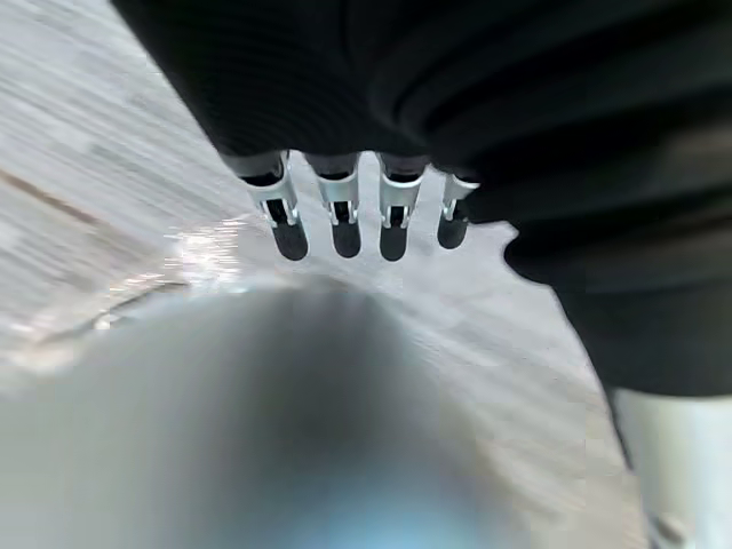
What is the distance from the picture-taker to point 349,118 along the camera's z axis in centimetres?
7.7

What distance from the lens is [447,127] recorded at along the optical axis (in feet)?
0.204

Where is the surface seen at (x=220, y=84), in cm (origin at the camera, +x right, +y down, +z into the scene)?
(-3.2, -4.1, 7.1)

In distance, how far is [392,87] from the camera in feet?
0.199

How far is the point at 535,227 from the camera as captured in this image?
68 mm

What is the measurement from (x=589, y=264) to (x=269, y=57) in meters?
0.068

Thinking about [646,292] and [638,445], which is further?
[638,445]

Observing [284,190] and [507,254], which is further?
[284,190]

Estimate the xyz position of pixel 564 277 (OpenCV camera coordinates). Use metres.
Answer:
(0.035, -0.001, 0.064)

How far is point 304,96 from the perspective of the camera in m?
0.071

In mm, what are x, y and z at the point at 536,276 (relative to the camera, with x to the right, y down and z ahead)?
(32, -2, 69)

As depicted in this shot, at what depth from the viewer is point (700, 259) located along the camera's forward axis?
5.2 cm

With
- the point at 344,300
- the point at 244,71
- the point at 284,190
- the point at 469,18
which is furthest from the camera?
the point at 344,300

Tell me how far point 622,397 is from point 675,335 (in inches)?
0.90

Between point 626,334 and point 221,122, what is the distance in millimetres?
99

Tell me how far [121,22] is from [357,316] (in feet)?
0.959

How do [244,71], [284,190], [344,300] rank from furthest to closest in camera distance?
[344,300]
[284,190]
[244,71]

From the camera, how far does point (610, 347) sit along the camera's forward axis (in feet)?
0.239

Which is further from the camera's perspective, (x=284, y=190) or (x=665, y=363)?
(x=284, y=190)

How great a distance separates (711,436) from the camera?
0.069 m

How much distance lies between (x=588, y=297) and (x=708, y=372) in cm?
2.6

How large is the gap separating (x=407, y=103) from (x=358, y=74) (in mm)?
10

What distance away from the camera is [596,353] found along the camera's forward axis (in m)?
0.078
